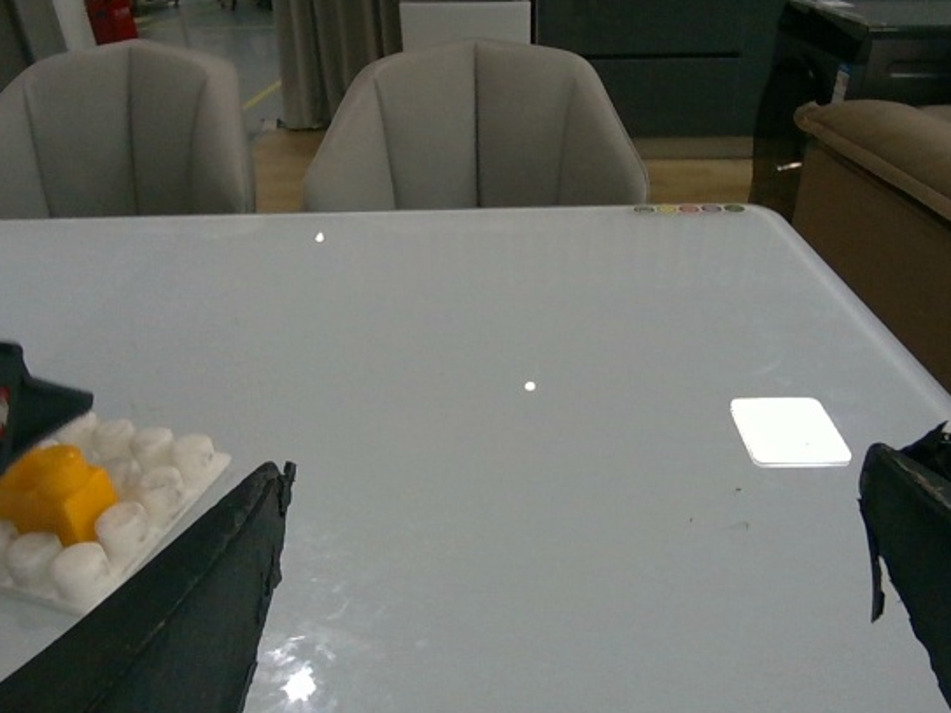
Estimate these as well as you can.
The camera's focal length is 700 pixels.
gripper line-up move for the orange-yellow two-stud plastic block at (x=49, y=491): 24.7 centimeters left and 20.4 centimeters down.
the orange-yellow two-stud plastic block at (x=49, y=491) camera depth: 37.6 centimeters.
